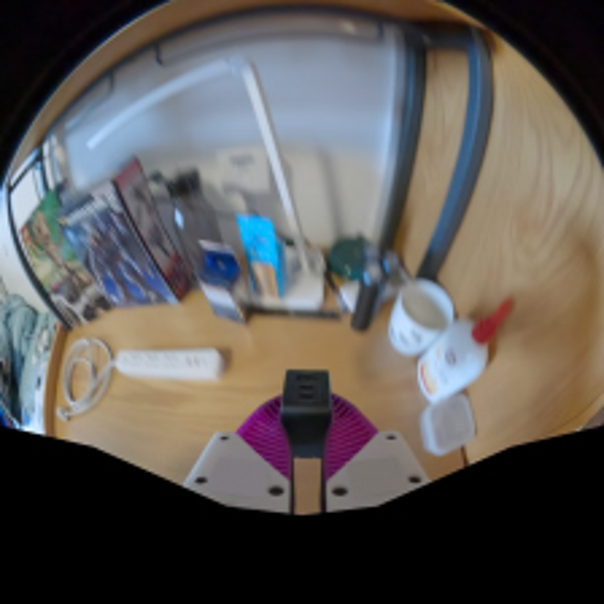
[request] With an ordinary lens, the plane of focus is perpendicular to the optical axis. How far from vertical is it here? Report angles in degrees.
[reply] 53°
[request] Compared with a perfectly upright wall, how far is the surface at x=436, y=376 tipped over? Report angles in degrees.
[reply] 0°
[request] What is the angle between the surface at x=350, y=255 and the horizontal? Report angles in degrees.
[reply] 3°
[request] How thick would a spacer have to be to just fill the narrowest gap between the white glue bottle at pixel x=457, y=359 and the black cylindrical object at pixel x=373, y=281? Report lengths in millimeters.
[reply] 97 mm
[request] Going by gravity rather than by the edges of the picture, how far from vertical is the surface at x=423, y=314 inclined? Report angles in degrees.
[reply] 80°
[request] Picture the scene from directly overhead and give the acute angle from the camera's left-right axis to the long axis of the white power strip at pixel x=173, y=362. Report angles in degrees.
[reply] 5°
